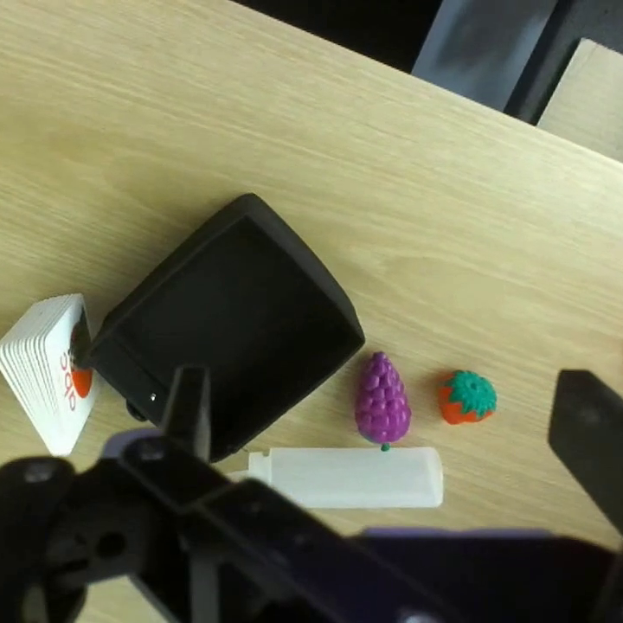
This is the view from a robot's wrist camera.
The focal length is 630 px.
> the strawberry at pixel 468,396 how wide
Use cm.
About 4.6 cm.
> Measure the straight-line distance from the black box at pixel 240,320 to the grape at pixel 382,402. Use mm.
Around 134 mm.
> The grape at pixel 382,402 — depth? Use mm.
It's 518 mm away.
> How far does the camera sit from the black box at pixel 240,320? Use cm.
Around 52.4 cm.
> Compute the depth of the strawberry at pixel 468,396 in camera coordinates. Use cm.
That's 51.4 cm.
